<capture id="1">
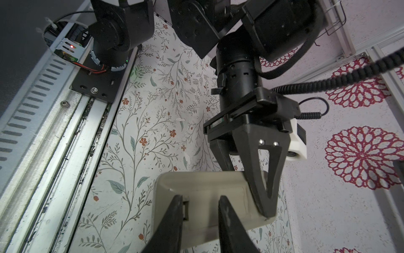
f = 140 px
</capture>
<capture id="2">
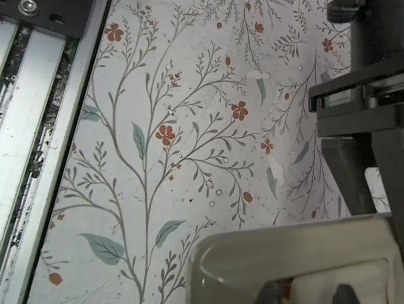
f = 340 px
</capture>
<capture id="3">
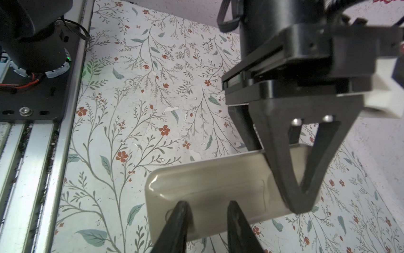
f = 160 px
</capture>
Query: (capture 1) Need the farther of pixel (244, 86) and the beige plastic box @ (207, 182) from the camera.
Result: pixel (244, 86)
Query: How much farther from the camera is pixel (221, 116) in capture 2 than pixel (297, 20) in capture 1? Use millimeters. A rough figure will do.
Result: 208 mm
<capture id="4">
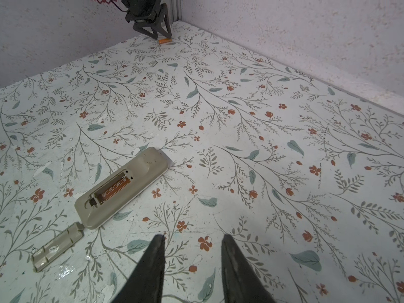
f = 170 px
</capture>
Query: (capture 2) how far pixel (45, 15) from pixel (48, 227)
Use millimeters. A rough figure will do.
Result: around 147 mm
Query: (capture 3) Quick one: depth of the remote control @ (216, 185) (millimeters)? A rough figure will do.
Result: around 104 mm
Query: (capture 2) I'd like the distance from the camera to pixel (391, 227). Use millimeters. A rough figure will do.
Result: around 133 mm
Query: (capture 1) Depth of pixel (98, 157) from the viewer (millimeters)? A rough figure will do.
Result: around 256 mm
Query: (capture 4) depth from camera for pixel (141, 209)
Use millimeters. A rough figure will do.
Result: around 237 mm
